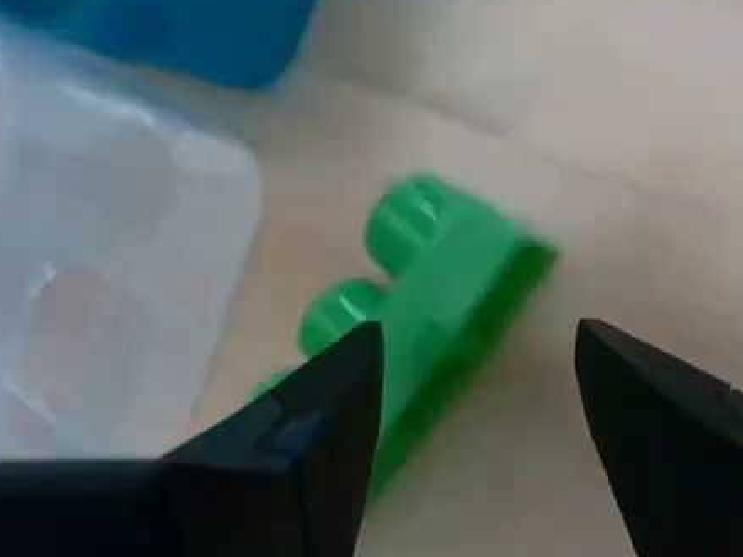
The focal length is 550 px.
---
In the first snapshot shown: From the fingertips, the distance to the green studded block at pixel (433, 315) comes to 1.7 centimeters.
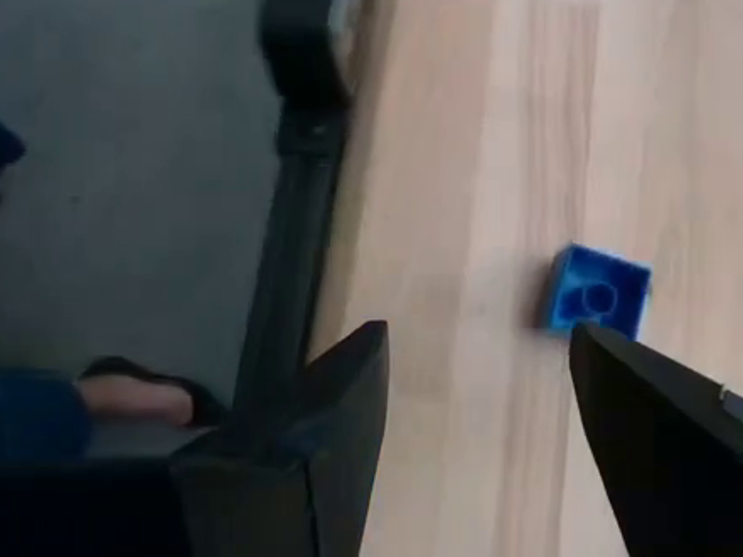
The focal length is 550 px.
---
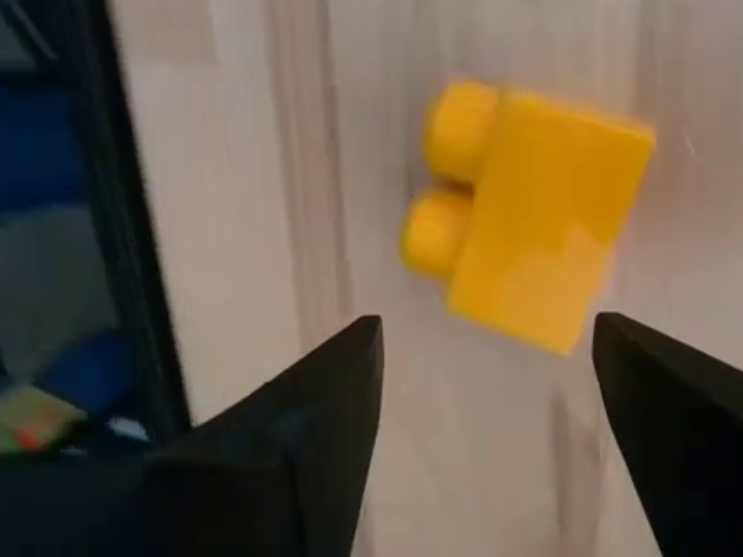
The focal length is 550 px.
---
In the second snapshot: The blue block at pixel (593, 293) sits 9.9 centimeters from the gripper's fingertips.
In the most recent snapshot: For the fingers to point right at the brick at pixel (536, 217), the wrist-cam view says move up.
